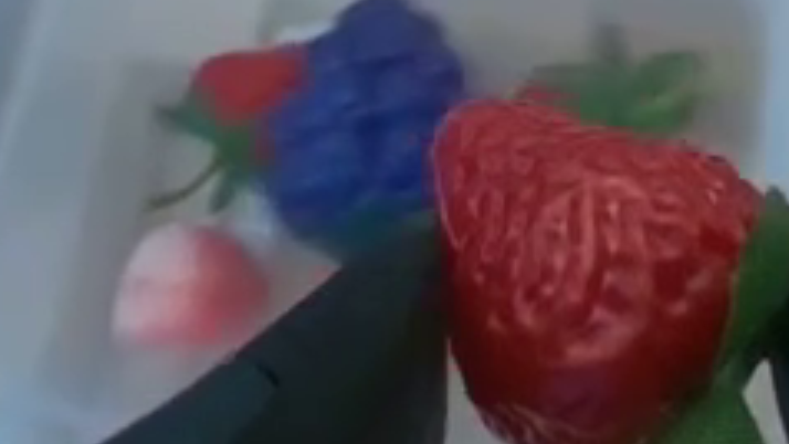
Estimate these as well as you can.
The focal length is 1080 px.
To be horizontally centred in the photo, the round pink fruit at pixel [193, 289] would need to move right.
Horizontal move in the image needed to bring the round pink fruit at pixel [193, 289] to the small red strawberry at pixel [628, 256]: right.
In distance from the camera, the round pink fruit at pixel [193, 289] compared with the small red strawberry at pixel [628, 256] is farther.
